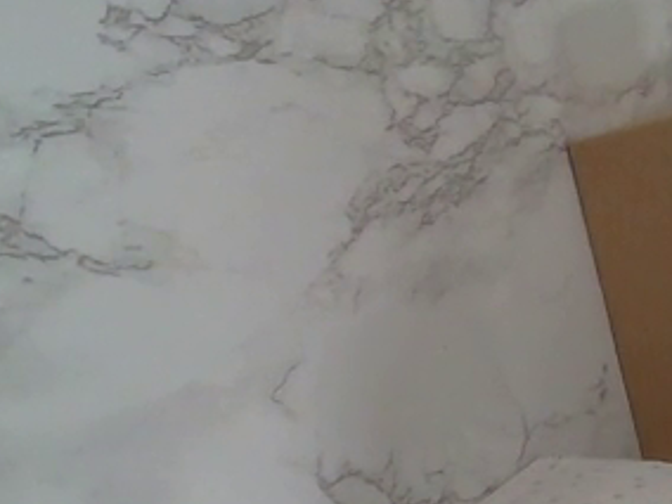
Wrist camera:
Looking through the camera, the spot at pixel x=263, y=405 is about 10.3in away.
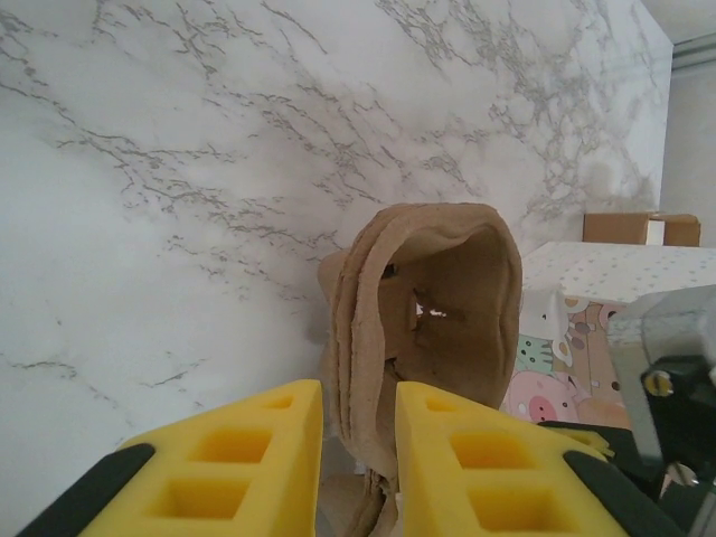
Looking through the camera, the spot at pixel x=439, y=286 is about 8.4in away.
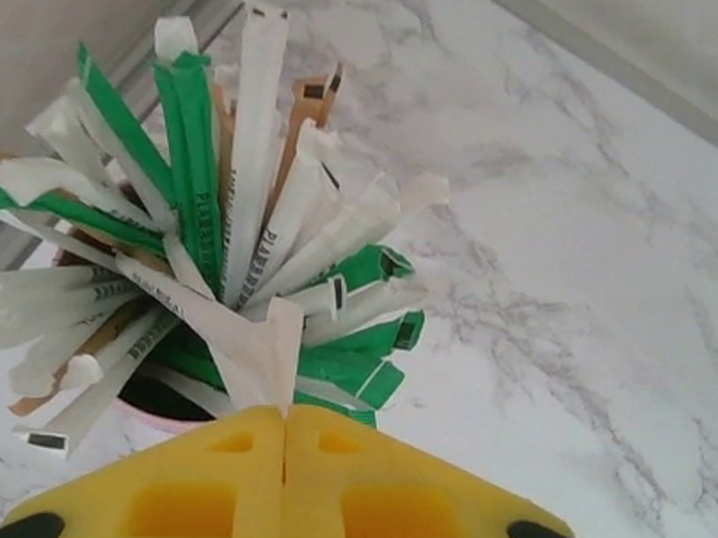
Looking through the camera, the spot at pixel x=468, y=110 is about 19.1in away.
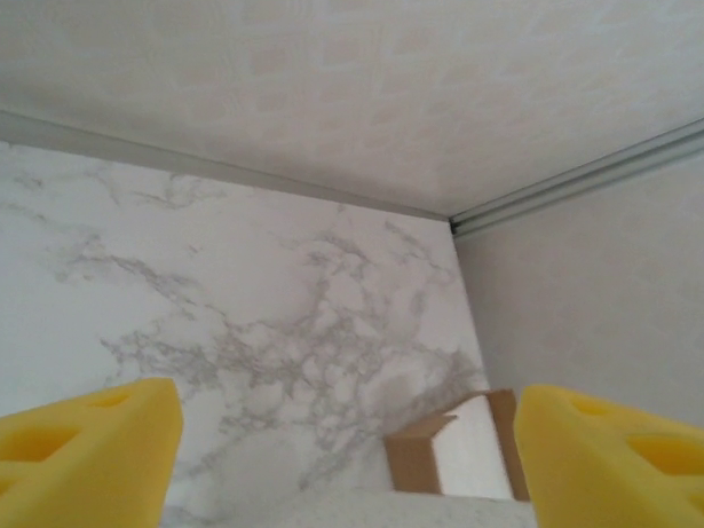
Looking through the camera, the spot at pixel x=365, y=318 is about 19.0in away.
